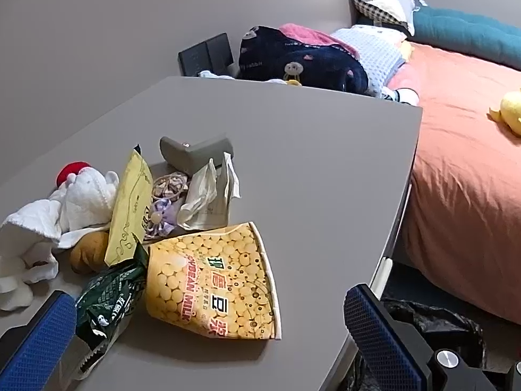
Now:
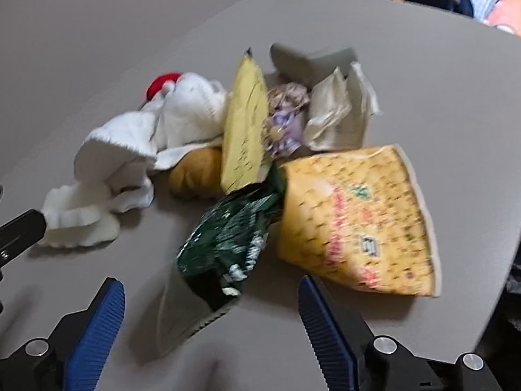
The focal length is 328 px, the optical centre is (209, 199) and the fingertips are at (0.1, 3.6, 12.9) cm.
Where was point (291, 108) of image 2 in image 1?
[172, 194]
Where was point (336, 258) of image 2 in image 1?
[188, 313]
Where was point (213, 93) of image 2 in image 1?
[106, 184]
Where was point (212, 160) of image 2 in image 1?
[101, 241]
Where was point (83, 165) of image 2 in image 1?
[2, 242]
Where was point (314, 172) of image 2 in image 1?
[177, 249]
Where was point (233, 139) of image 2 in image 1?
[116, 225]
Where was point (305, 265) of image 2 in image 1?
[167, 320]
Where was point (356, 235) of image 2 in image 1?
[206, 296]
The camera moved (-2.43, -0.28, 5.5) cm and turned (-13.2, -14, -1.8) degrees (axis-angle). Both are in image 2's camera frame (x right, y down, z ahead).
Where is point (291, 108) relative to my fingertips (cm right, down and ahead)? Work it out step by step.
Match in image 1: (172, 194)
Lens distortion: too large to triangulate
Depth by eye ≈ 25.6 cm
Right of the camera ≈ 6.7 cm
Down from the camera ≈ -7.5 cm
From the fingertips = (right, down, depth) − fingertips = (6.7, -7.5, 25.6) − (0.1, 3.6, 12.9) = (6.6, -11.1, 12.7) cm
Between the fingers? no
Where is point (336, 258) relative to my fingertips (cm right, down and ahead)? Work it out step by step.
Match in image 1: (188, 313)
Lens distortion: too large to triangulate
Depth by eye ≈ 13.9 cm
Right of the camera ≈ 5.7 cm
Down from the camera ≈ 2.7 cm
From the fingertips = (right, down, depth) − fingertips = (5.7, 2.7, 13.9) − (0.1, 3.6, 12.9) = (5.6, -0.9, 1.0) cm
Between the fingers? no
